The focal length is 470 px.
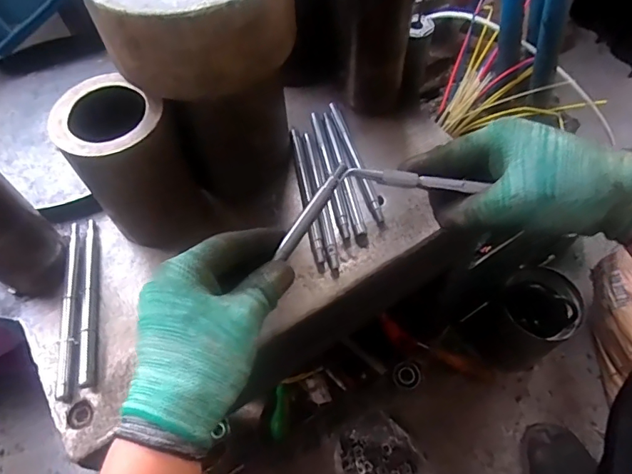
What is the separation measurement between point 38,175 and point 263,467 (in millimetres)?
538

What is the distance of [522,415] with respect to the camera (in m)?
0.790

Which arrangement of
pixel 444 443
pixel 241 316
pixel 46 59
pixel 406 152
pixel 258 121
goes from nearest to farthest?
pixel 241 316 → pixel 258 121 → pixel 406 152 → pixel 46 59 → pixel 444 443

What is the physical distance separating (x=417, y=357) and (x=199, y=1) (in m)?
0.679

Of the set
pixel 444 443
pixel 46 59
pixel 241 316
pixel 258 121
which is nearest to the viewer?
pixel 241 316

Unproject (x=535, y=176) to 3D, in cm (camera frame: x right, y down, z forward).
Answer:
(14.3, -3.9, 30.7)

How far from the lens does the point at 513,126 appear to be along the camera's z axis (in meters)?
0.327

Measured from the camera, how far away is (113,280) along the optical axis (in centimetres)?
44.1

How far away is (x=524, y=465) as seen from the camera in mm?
739

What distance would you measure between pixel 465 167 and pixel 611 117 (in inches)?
40.41

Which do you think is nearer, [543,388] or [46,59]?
[46,59]

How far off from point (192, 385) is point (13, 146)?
39.3 cm

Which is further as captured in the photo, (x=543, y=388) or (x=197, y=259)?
(x=543, y=388)

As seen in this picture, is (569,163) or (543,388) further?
(543,388)

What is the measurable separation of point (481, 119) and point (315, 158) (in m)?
0.280

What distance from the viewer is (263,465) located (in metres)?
0.743

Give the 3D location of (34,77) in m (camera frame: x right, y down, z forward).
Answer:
(-0.338, -0.192, 0.565)

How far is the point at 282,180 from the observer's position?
1.616ft

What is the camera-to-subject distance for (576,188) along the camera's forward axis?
299mm

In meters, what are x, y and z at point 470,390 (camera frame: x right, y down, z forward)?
(0.264, 0.262, 0.803)

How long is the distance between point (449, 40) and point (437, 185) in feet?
1.756

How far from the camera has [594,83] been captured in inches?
46.52

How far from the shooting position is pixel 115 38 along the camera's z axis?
31.6 centimetres
